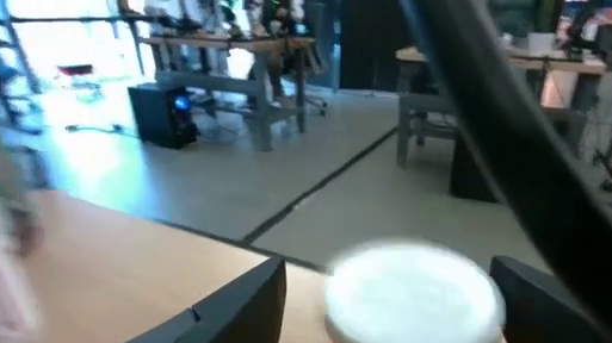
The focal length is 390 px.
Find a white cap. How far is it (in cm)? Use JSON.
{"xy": [413, 316], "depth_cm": 9.1}
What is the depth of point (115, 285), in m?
0.197
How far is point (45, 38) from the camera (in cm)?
383.6
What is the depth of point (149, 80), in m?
3.418
